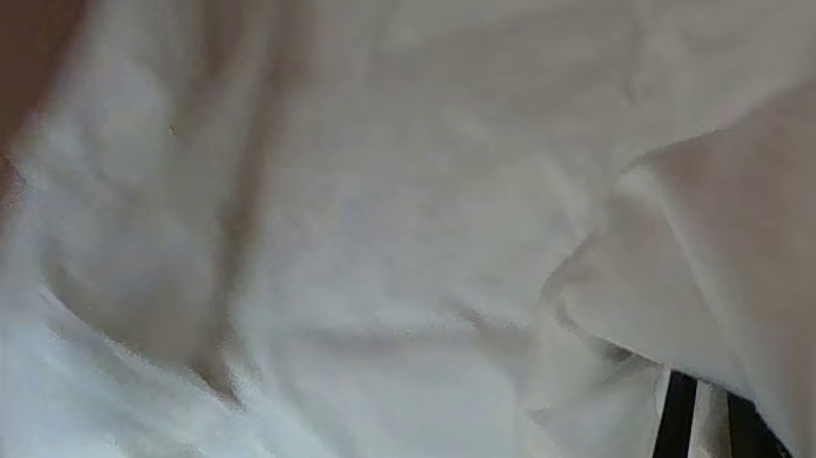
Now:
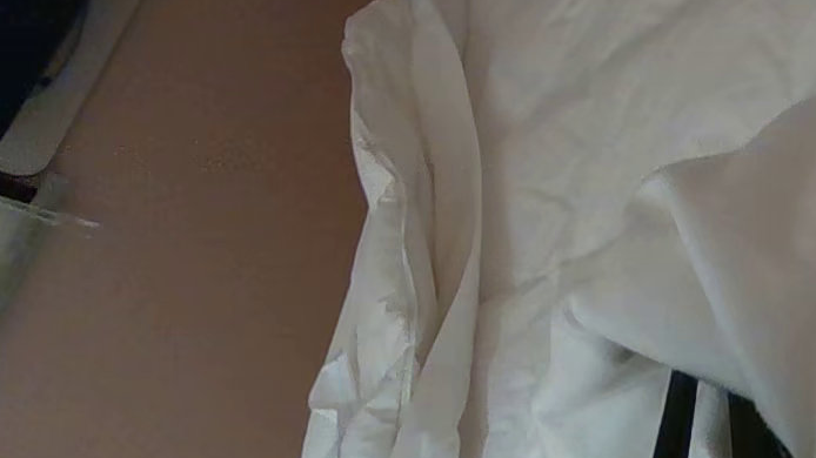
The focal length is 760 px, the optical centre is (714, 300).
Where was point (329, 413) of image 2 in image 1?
[43, 176]
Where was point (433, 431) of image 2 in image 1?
[187, 217]
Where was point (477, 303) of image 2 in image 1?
[261, 82]
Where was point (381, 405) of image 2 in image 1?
[117, 175]
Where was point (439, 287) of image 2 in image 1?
[212, 52]
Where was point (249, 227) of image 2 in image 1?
out of view
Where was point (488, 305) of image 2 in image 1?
[275, 89]
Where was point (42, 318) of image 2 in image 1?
out of view
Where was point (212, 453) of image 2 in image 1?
out of view
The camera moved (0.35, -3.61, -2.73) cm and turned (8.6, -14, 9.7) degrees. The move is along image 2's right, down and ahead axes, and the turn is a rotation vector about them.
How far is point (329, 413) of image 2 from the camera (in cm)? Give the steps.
Match in image 1: (43, 176)
Lens distortion: small
Corrected for the turn = (43, 176) rotated by (-8.6, 14, -9.7) degrees = (320, 384)
Disparity in y = 384 - 413 = -29 px
Pixels from centre = 384 - 300 = 84 px
Depth = (focal length * move down - pixels from centre * move ahead) / disparity = (760 * (-3.61) - 84 * (-2.73)) / (-29) = (-2743.6 - (-229.32)) / (-29) = -2514.28 / (-29) = 86.7 cm
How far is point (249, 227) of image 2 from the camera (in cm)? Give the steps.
Match in image 1: out of view, so can't triangulate
Depth by eye ≈ 174.4 cm
